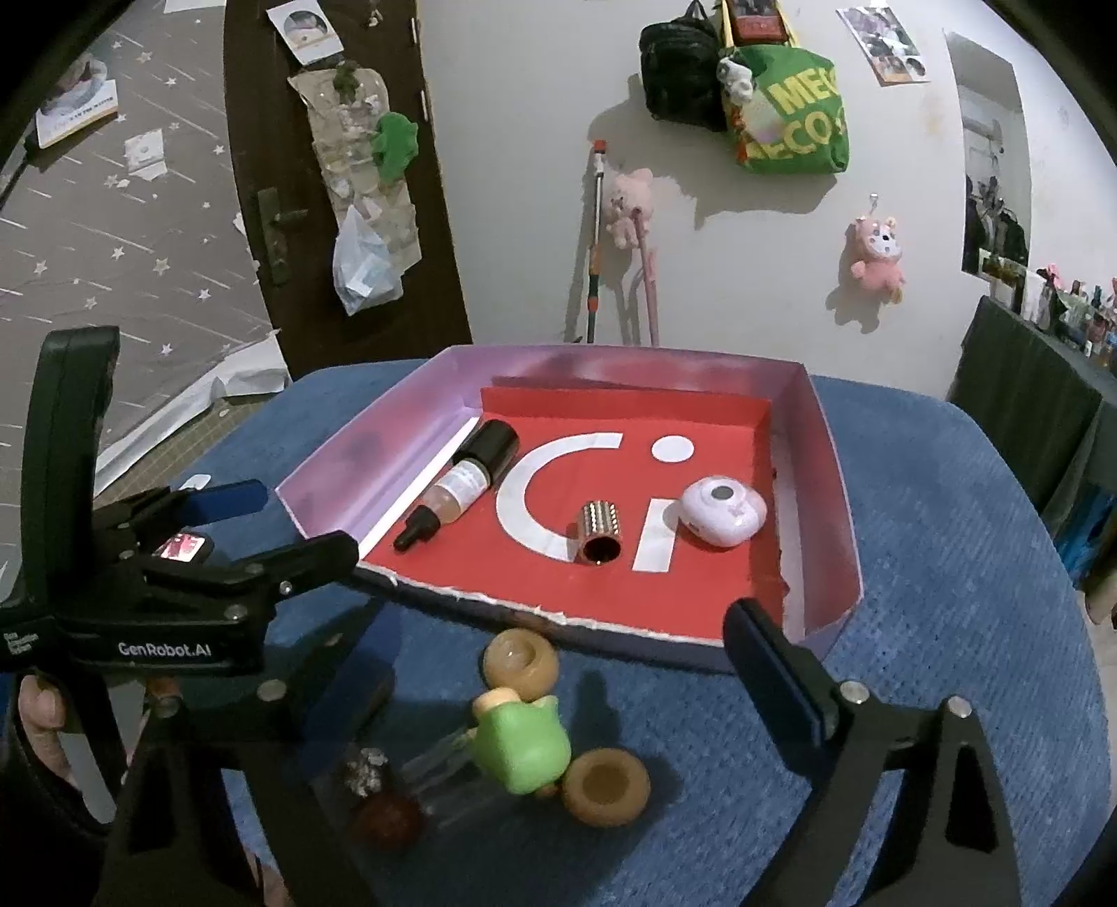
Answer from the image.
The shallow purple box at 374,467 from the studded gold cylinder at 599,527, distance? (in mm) 190 mm.
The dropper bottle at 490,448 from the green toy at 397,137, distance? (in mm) 1215 mm.
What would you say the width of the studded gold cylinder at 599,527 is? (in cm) 2.4 cm.
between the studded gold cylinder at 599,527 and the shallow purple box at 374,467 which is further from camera The shallow purple box.
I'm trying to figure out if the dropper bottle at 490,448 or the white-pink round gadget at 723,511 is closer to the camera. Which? The white-pink round gadget.
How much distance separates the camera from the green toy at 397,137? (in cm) 87.1 cm.
